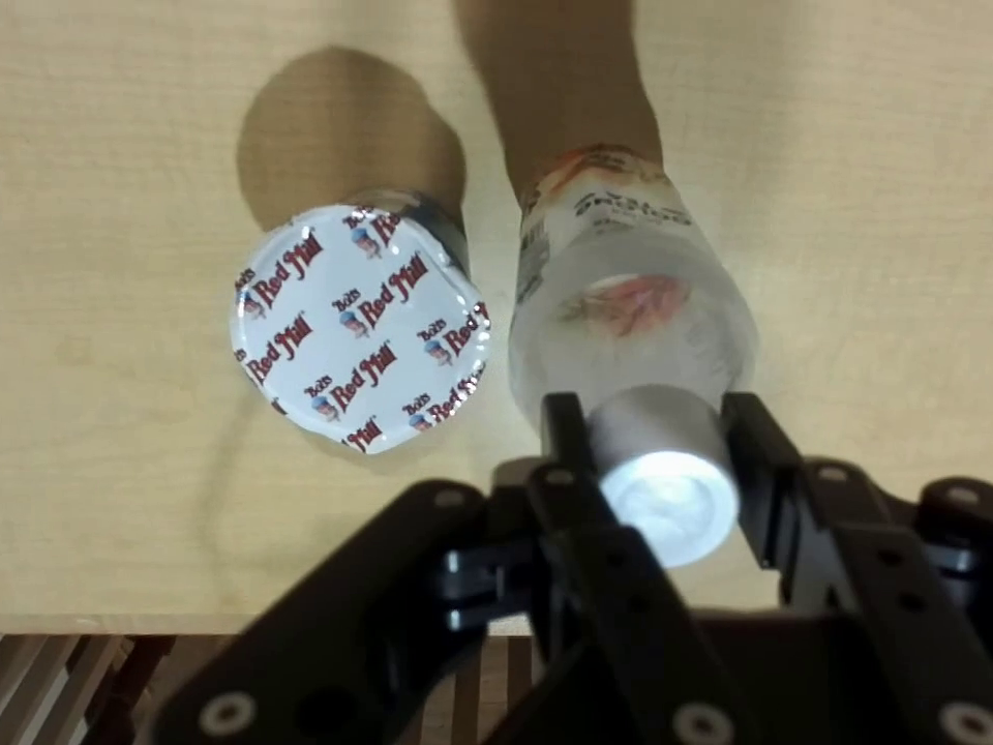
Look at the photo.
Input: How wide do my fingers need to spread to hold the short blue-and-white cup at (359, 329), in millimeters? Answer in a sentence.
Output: For the short blue-and-white cup at (359, 329), the width is 95 mm.
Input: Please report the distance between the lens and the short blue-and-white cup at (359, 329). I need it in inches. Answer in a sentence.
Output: The distance from the camera to the short blue-and-white cup at (359, 329) is 11.2 in.
